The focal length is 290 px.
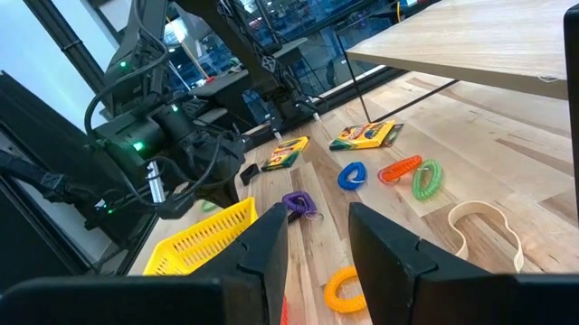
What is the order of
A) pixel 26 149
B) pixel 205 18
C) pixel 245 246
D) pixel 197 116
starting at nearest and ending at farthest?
1. pixel 245 246
2. pixel 205 18
3. pixel 197 116
4. pixel 26 149

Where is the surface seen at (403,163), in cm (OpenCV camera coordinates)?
(13.8, 0.0, 38.3)

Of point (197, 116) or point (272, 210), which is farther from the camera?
point (197, 116)

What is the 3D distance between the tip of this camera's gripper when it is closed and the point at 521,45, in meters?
0.20

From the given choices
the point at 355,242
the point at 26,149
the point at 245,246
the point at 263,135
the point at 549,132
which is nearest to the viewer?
the point at 245,246

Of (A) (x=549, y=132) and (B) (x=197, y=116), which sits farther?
(B) (x=197, y=116)

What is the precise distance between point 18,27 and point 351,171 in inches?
132.08

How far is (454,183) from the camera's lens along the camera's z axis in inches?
12.82

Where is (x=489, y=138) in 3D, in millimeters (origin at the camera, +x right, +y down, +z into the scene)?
(239, -32, 363)

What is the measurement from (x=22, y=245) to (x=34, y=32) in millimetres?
1845

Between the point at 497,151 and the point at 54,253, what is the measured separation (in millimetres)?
2784

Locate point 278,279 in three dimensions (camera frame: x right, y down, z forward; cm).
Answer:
(-0.5, 3.1, 7.8)

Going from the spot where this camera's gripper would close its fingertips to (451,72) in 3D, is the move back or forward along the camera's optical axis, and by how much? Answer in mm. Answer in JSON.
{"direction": "forward", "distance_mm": 126}

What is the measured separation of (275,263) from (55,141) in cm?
288.8

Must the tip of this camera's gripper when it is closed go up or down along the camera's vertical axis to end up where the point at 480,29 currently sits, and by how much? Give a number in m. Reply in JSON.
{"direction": "up", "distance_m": 0.146}

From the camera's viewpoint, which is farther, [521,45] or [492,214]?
[492,214]

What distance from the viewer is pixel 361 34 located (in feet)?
11.15

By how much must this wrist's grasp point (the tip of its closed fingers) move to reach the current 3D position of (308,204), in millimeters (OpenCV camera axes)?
(3, 38, 298)

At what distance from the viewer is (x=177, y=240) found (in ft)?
1.31

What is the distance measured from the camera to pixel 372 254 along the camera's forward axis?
8.1 centimetres

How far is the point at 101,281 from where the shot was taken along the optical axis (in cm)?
3.5

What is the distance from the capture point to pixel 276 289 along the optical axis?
0.07 m

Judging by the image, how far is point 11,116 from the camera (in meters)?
1.96

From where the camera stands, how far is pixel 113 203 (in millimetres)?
823

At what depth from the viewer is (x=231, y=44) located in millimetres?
607

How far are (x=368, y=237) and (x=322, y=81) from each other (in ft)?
12.23

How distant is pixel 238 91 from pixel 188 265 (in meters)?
0.81
